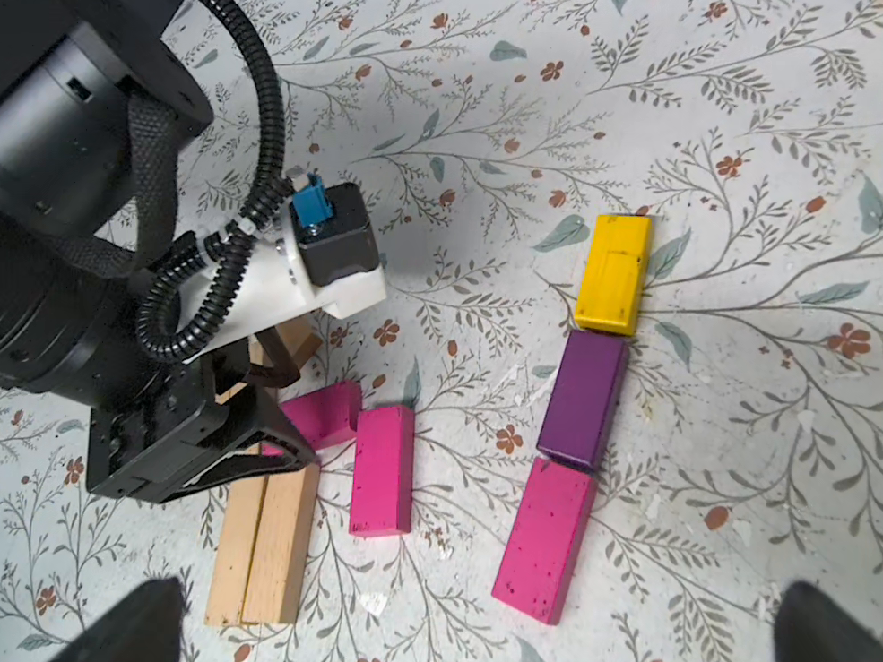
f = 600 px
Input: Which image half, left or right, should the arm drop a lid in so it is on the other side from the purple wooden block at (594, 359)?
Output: Left
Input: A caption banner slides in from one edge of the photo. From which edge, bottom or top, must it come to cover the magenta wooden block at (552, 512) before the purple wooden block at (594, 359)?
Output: Bottom
